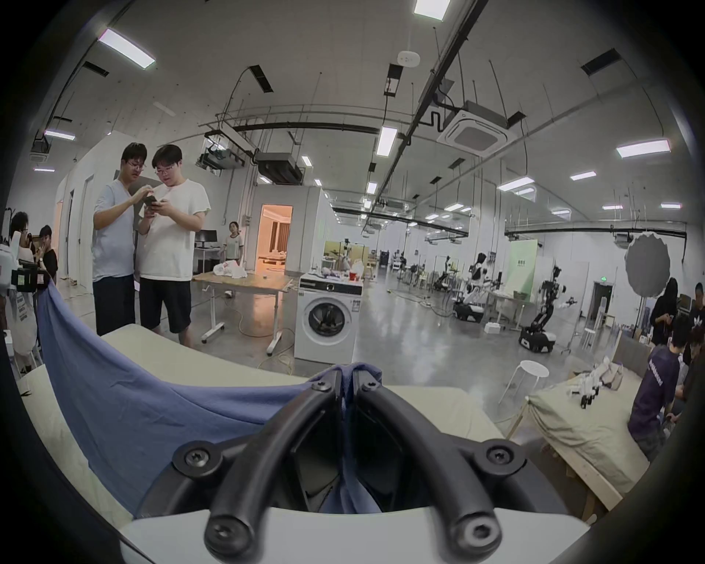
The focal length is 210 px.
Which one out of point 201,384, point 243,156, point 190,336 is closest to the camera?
point 201,384

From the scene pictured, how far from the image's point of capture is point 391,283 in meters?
7.055

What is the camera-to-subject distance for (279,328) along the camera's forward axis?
103.30 inches

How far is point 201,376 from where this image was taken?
66.1cm

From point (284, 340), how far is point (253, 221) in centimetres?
549.8

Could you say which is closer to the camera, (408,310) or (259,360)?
(259,360)

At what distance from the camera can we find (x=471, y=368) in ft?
6.879

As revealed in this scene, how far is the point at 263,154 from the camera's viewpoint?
15.240 ft

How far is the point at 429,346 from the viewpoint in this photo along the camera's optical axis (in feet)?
8.911

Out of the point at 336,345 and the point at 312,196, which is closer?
the point at 336,345

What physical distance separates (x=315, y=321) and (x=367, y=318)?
1888mm

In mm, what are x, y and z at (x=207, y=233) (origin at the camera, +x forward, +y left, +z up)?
(4781, 4044, 1368)

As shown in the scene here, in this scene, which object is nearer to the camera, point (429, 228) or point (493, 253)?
point (493, 253)

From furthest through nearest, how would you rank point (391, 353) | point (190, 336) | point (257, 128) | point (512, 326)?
point (512, 326), point (257, 128), point (391, 353), point (190, 336)

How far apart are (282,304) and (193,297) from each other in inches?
68.04

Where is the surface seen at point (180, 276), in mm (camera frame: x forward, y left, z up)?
(1044, 1110, 38)

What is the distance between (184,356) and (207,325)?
5.964ft

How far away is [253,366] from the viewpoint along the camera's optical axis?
1.665 m

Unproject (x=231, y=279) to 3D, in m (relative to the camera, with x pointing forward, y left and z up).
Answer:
(1.866, 1.212, 0.034)

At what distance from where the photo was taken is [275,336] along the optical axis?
213.7 cm

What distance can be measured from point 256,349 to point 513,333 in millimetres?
4685

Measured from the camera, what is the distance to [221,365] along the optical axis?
77.7cm

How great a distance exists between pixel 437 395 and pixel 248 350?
183.5cm
